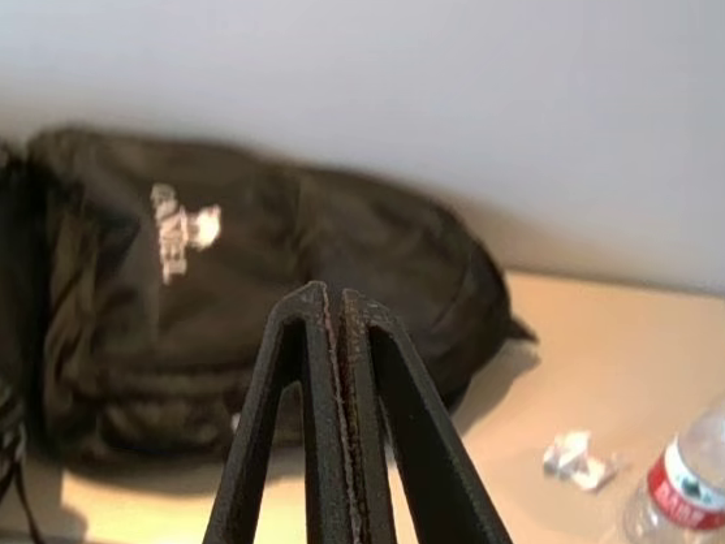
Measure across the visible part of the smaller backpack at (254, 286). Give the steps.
Real size ≈ 36.3 cm
Edge pixels: (50, 301), (498, 270)
Apparent size = √((498 − 50)² + (301 − 270)²) = 449 px
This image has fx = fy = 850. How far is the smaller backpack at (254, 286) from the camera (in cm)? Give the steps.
Depth = focal length × real size / apparent size = 850 × 36.3 / 449 = 68.7 cm
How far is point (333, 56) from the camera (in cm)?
65.3
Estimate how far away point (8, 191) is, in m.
0.681
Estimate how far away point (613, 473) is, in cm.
67.6
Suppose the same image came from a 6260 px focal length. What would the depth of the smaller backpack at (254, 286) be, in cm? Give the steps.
Depth = focal length × real size / apparent size = 6260 × 36.3 / 449 = 506.1 cm
